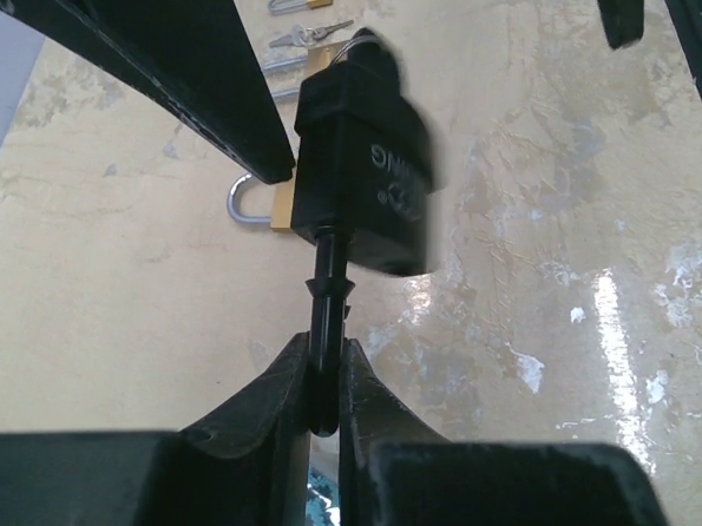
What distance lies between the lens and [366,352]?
31.9cm

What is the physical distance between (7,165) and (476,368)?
561 mm

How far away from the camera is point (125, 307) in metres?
0.394

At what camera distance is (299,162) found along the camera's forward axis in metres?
0.128

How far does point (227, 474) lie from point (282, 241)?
0.335 metres

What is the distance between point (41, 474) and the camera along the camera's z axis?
32 millimetres

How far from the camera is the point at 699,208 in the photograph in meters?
0.296

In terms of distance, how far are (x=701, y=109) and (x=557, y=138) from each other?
0.318 feet

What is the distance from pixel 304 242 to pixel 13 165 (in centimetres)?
39.4

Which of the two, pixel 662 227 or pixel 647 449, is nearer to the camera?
pixel 647 449

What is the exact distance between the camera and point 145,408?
349 millimetres

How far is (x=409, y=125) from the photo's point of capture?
13.7cm

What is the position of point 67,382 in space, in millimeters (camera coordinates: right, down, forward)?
(-237, 100, 379)

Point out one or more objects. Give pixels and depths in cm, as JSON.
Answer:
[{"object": "black lock", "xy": [363, 186], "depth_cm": 12.3}]

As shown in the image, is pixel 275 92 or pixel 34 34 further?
pixel 34 34

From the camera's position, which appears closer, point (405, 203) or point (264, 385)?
point (264, 385)

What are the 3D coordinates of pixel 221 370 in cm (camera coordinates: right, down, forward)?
(-9.8, 8.1, 34.4)

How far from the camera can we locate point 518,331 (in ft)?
0.970
